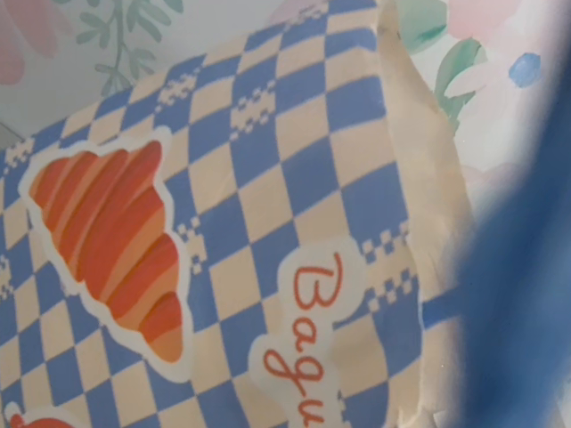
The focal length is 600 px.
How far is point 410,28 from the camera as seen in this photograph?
46.8cm

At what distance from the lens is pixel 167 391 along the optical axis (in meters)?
0.135

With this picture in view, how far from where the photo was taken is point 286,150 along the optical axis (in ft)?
0.451

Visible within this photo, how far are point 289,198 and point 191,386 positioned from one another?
4.4 centimetres

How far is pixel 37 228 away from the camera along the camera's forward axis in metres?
0.174

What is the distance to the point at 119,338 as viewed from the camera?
0.480ft

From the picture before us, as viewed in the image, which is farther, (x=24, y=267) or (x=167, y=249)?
(x=24, y=267)

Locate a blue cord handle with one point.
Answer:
(513, 380)

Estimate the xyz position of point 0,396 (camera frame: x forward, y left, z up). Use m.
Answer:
(0.163, 0.076, -0.046)

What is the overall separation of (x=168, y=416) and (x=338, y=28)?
9.1cm

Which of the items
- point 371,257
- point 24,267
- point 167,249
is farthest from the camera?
point 24,267

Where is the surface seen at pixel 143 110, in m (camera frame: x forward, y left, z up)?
(0.169, 0.035, 0.023)

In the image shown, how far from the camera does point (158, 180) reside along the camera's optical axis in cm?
15.5

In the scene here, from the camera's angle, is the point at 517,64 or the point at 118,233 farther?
the point at 517,64

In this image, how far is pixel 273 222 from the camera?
0.435 feet

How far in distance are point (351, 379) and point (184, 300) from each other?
1.81 inches

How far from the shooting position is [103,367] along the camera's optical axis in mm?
147

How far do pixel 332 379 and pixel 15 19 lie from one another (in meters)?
0.384
